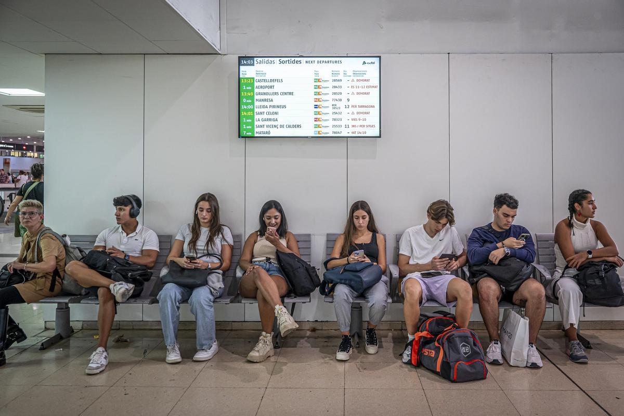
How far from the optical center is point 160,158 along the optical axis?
15.0 feet

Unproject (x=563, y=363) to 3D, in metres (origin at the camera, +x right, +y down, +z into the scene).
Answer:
(2.09, 1.29, 3.53)

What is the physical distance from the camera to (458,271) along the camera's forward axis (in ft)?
14.1

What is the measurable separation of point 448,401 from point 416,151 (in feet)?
8.22

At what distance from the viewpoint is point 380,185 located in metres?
4.50

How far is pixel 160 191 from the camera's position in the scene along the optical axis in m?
4.57

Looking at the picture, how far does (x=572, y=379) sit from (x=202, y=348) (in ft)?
9.70

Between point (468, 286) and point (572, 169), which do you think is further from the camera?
point (572, 169)

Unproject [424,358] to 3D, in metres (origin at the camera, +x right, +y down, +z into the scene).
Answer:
(0.90, 1.20, 3.38)

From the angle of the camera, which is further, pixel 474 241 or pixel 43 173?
pixel 43 173

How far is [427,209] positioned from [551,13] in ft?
7.89

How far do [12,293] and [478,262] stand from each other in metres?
4.08

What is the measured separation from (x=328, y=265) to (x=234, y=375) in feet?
4.23

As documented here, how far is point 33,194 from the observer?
5.20m

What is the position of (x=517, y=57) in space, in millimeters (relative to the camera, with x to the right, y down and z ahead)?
(2157, -1576, 4449)

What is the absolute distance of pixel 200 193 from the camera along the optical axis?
180 inches

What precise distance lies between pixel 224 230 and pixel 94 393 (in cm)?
178

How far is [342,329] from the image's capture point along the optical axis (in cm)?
372

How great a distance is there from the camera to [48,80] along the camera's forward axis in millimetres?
4559

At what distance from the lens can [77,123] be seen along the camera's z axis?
15.0 feet

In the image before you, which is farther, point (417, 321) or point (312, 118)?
point (312, 118)
